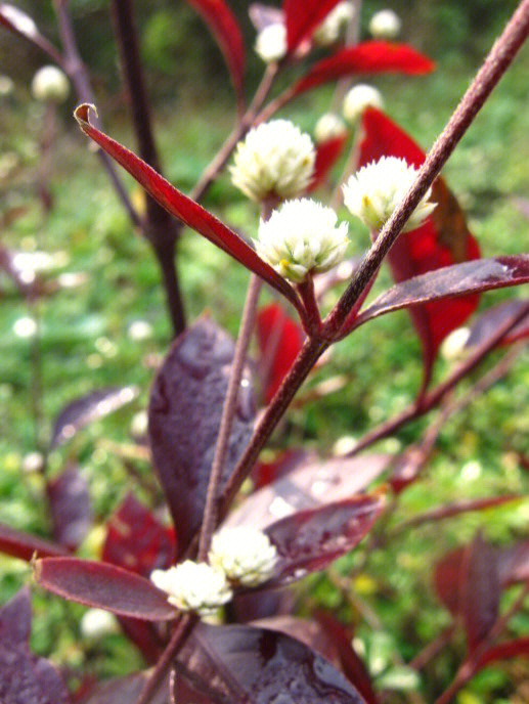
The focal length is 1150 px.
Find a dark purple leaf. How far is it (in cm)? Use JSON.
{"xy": [195, 421], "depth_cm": 20.8}
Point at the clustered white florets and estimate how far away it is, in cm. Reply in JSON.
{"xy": [302, 239], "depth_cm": 15.1}
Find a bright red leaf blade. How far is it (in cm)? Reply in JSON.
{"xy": [186, 207], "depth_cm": 14.8}
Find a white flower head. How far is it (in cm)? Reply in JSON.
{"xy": [384, 193], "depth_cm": 15.8}
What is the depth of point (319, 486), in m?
0.22
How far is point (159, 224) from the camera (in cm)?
29.1
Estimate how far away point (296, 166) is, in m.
0.18
